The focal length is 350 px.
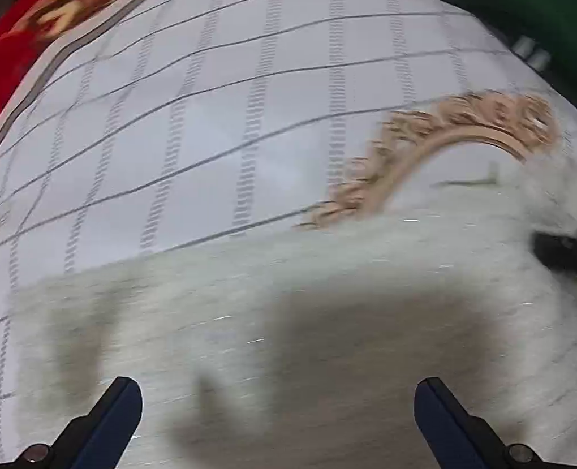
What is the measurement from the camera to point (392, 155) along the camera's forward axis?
0.21 m

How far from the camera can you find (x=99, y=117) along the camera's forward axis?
234 millimetres

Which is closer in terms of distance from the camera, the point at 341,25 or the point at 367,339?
the point at 367,339

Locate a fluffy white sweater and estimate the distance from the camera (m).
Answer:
[329, 304], 0.182 m

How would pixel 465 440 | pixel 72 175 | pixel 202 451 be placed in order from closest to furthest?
pixel 465 440
pixel 202 451
pixel 72 175

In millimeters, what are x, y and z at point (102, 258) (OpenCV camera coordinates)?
(-115, 12, 194)

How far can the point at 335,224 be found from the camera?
0.20 meters

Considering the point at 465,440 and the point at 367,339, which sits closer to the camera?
the point at 465,440

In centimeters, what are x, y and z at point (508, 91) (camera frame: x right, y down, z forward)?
(18.9, -13.0, 24.1)

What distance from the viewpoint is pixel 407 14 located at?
268 mm

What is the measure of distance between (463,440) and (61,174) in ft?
0.92

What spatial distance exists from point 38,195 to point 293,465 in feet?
0.83

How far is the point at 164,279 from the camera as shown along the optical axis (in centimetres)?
18.8

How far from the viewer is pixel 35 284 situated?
0.19m

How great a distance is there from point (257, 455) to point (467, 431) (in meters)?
0.12

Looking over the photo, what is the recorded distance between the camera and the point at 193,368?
0.17 m

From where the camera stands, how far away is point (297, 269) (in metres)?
0.19

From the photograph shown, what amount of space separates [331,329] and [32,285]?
0.647 feet
